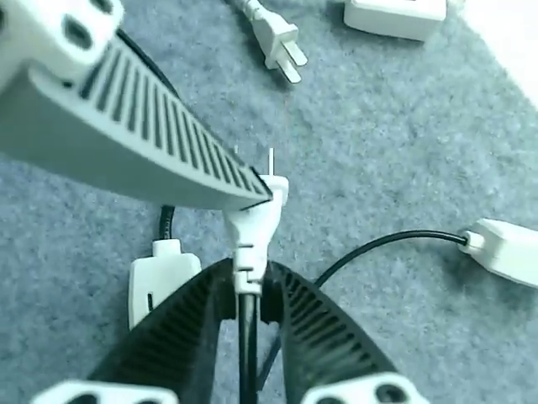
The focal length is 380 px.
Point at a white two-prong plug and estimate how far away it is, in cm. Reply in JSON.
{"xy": [277, 35], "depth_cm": 17.9}
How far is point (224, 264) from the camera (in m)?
0.123
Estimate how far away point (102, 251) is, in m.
0.171
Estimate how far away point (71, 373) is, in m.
0.159
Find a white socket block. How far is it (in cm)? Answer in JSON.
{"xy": [400, 18], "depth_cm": 19.6}
